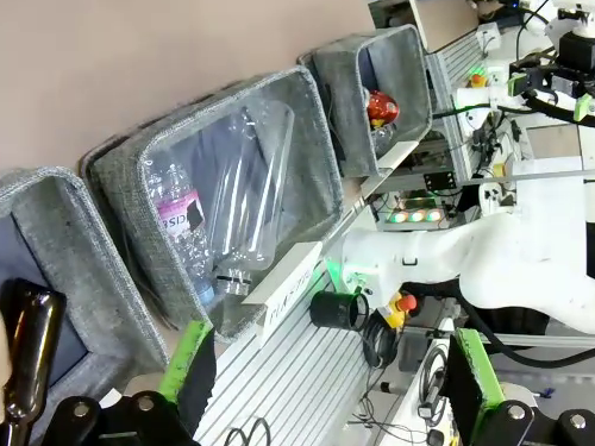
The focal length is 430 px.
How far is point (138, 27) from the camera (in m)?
0.433
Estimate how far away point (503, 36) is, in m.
2.329
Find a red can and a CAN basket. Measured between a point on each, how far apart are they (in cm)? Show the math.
Red can: at (380, 112), depth ≈ 78.8 cm
CAN basket: at (394, 55), depth ≈ 82.7 cm
Offset in the image plane ≈ 14.3 cm
Depth offset = 82.7 - 78.8 = 3.9 cm
Total distance = √(offset in the image plane² + depth offset²) = √(14.3² + 3.9²) = 14.8 cm
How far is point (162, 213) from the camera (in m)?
0.408
